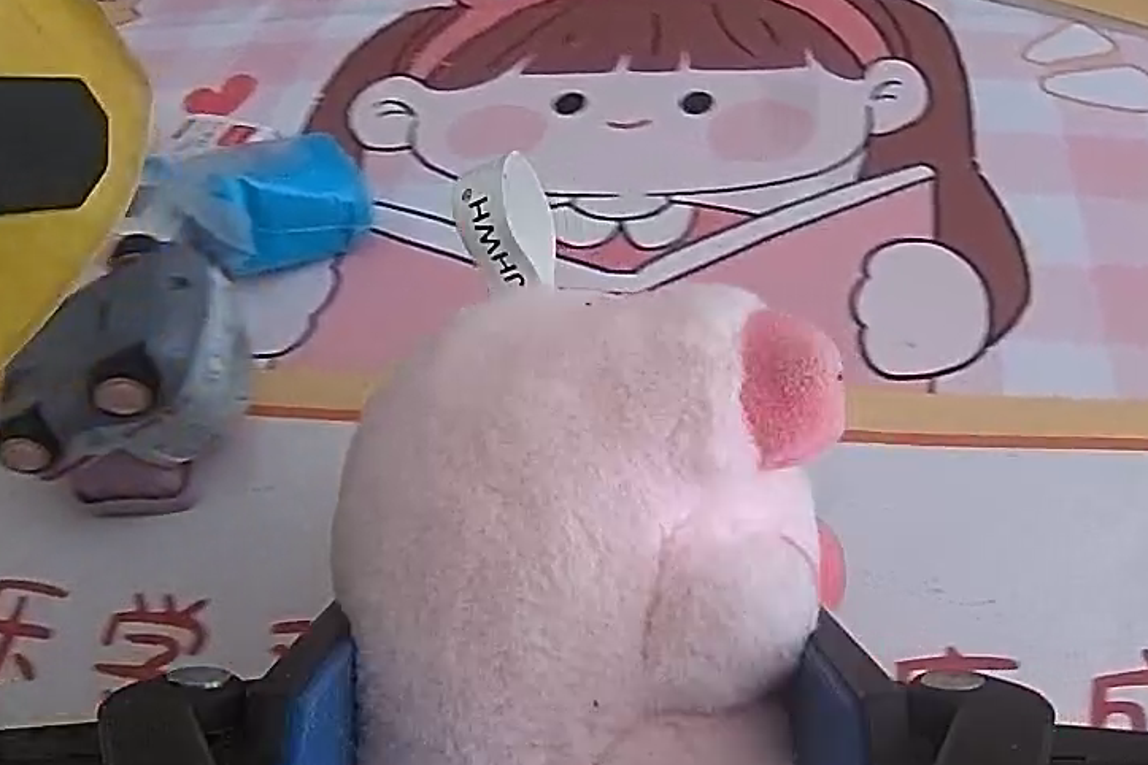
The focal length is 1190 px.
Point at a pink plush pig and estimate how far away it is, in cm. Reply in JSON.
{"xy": [600, 562], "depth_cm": 12.1}
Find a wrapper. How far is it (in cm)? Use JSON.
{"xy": [283, 205], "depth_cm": 29.0}
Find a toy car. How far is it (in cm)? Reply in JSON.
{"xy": [124, 372], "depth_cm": 22.5}
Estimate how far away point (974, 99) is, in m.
0.32
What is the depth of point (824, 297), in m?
0.27
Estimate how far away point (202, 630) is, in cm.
23.3
